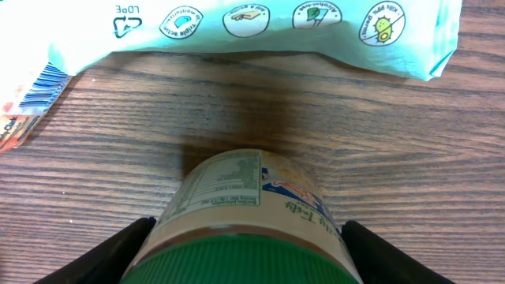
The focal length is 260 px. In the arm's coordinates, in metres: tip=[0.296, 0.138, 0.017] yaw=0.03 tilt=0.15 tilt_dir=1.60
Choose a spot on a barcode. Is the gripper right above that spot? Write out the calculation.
Barcode: at (48, 87)
Going straight down, the gripper lands at: (250, 200)
Offset right in the picture ≈ -0.074 m
Offset up in the picture ≈ 0.052 m
Picture right, in the arm's axes = (cos(yaw), sin(yaw)) = (cos(0.03), sin(0.03)) = (1.000, 0.030)
Picture up, in the arm's axes = (-sin(yaw), cos(yaw)) = (-0.030, 1.000)
Move = offset right × picture right + offset up × picture up = -0.074 × (1.000, 0.030) + 0.052 × (-0.030, 1.000) = (-0.076, 0.050) m
Goal = tip + move = (0.296, 0.138) + (-0.076, 0.050) = (0.220, 0.188) m
Distance to move = √((-0.076)² + 0.050²) = 0.091 m
Lined up (within 0.02 m)? 0.091 ≥ 0.02, so no
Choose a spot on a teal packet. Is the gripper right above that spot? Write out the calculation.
Teal packet: at (390, 36)
Going straight down, the gripper lands at: (250, 200)
Offset right in the picture ≈ 0.041 m
Offset up in the picture ≈ 0.069 m
Picture right, in the arm's axes = (cos(yaw), sin(yaw)) = (cos(0.03), sin(0.03)) = (1.000, 0.030)
Picture up, in the arm's axes = (-sin(yaw), cos(yaw)) = (-0.030, 1.000)
Move = offset right × picture right + offset up × picture up = 0.041 × (1.000, 0.030) + 0.069 × (-0.030, 1.000) = (0.039, 0.070) m
Goal = tip + move = (0.296, 0.138) + (0.039, 0.070) = (0.335, 0.208) m
Distance to move = √(0.039² + 0.070²) = 0.080 m
Lined up (within 0.02 m)? 0.080 ≥ 0.02, so no
